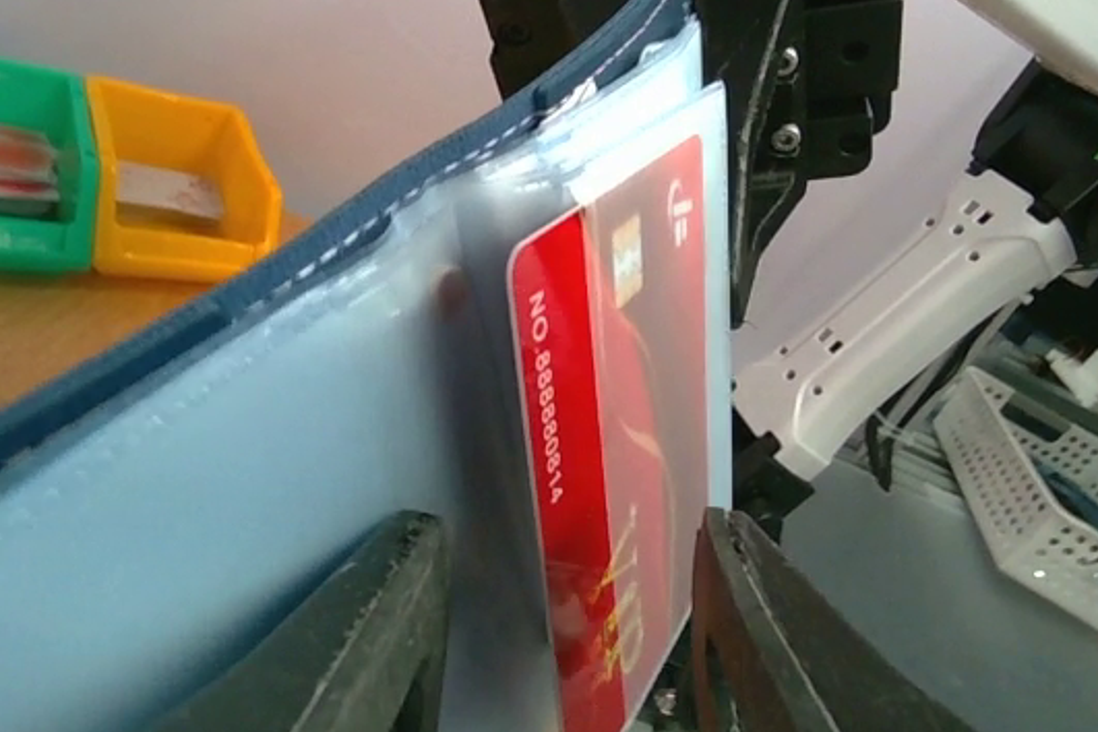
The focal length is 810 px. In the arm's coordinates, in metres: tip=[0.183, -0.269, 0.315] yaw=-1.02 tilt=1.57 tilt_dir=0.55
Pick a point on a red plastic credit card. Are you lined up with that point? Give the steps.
Red plastic credit card: pixel (604, 280)
Spot straight below the gripper: (569, 555)
Gap right in the picture ≈ -0.009 m (measured in the arm's xy plane; from this camera angle, the point appears right of the landing spot)
Gap up in the picture ≈ 0.012 m
Picture right, in the arm's axes = (cos(yaw), sin(yaw)) = (cos(-1.02), sin(-1.02)) = (0.523, -0.852)
Picture up, in the arm's axes = (-sin(yaw), cos(yaw)) = (0.852, 0.523)
Move = gap right × picture right + gap up × picture up = -0.009 × (0.523, -0.852) + 0.012 × (0.852, 0.523) = (0.006, 0.014) m
Target = tip + move = (0.183, -0.269) + (0.006, 0.014) = (0.189, -0.255) m
Length of the move = √(0.006² + 0.014²) = 0.015 m
Lined up (within 0.02 m)? 0.015 < 0.02, so yes
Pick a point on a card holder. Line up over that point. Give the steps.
Card holder: pixel (118, 532)
Spot straight below the gripper: (569, 555)
Gap right in the picture ≈ -0.043 m
Gap up in the picture ≈ -0.024 m (measured in the arm's xy plane; from this camera angle, the point appears above the landing spot)
Picture right, in the arm's axes = (cos(yaw), sin(yaw)) = (cos(-1.02), sin(-1.02)) = (0.523, -0.852)
Picture up, in the arm's axes = (-sin(yaw), cos(yaw)) = (0.852, 0.523)
Move = gap right × picture right + gap up × picture up = -0.043 × (0.523, -0.852) + (-0.024) × (0.852, 0.523) = (-0.043, 0.024) m
Target = tip + move = (0.183, -0.269) + (-0.043, 0.024) = (0.140, -0.245) m
Length of the move = √((-0.043)² + 0.024²) = 0.049 m
Lined up before the move (within 0.02 m)? 0.049 ≥ 0.02, so no
